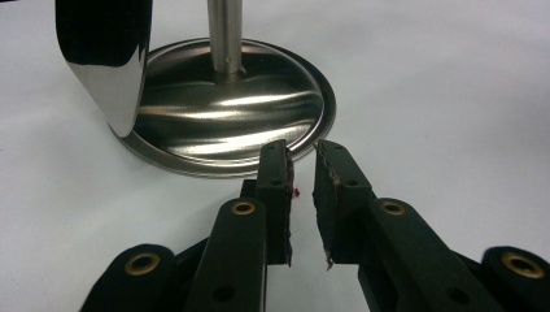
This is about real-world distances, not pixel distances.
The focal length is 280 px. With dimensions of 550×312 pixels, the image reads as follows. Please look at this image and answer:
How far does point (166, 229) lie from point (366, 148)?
115 millimetres

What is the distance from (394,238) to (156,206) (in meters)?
0.10

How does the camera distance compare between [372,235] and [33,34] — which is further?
[33,34]

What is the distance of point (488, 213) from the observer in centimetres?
14.1

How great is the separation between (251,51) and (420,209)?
0.468 ft

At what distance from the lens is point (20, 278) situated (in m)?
0.10

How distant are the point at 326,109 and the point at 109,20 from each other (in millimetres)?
123

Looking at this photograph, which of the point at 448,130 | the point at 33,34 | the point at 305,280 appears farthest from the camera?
the point at 33,34

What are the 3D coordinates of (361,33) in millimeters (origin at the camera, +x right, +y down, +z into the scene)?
(84, -117, 269)

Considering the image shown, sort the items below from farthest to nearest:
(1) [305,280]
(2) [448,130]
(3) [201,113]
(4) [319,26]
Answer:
(4) [319,26] → (2) [448,130] → (3) [201,113] → (1) [305,280]

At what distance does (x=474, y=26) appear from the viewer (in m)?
0.31

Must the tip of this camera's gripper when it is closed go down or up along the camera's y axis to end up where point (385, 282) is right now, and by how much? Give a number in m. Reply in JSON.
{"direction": "down", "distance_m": 0.022}

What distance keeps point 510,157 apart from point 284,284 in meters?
0.16

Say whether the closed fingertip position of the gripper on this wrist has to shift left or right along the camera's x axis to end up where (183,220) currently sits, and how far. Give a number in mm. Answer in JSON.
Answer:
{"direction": "left", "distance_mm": 51}

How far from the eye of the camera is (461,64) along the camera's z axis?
245 mm

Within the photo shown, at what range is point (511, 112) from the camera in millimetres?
203

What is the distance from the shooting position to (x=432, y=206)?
0.14m

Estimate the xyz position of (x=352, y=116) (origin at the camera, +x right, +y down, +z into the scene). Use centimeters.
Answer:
(5.1, -2.6, 18.3)

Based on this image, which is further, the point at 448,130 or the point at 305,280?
the point at 448,130

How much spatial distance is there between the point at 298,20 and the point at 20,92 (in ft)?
0.75

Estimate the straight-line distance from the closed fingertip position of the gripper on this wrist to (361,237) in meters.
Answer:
0.04

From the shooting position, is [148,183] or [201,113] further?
[201,113]

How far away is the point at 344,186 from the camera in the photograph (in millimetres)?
74

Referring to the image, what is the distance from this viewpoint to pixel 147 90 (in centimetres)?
16.9

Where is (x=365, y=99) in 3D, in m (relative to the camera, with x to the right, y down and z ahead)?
(0.064, -0.039, 0.197)

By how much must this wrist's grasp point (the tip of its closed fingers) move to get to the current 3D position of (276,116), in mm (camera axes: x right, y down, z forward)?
(-9, -29, 52)

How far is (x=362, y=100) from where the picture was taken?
196 millimetres
